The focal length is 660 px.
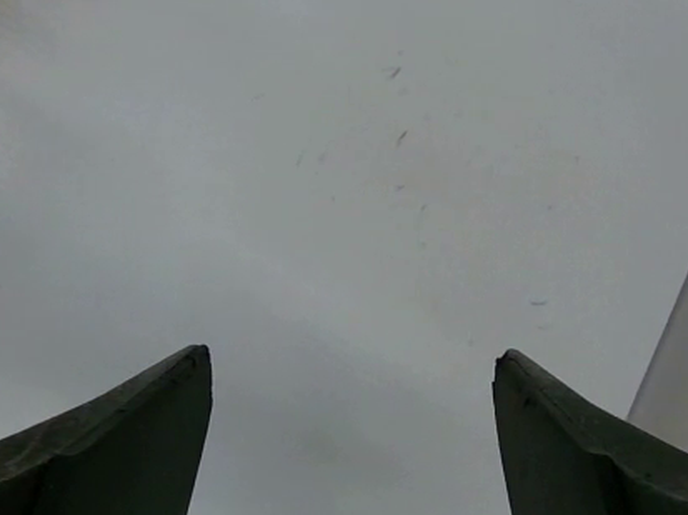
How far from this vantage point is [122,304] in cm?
32.4

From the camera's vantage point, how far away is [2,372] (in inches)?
11.95

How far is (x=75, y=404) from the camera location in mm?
317

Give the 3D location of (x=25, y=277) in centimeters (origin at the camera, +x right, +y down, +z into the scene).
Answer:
(-14.6, 0.9, 30.6)

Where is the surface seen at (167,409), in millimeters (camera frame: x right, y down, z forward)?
(-32, 28, 120)

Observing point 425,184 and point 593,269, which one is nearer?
point 425,184

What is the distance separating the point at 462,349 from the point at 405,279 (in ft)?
0.20

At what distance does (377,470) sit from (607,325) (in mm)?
201

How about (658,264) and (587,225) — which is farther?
(658,264)

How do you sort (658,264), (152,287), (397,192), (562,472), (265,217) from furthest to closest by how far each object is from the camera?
1. (658,264)
2. (397,192)
3. (265,217)
4. (152,287)
5. (562,472)

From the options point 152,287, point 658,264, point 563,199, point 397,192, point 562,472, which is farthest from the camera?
point 658,264

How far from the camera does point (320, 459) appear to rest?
0.37m

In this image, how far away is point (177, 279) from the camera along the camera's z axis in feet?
1.10

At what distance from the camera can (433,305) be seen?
39.9cm

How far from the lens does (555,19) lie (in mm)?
425

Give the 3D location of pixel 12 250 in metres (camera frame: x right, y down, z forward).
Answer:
(-0.150, -0.003, 0.303)

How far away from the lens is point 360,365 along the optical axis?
380 mm

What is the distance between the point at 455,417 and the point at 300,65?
0.23 meters

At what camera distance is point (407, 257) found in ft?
1.27

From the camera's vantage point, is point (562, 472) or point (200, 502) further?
point (200, 502)

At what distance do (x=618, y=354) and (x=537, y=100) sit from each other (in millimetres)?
194

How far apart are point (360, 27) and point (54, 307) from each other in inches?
8.56
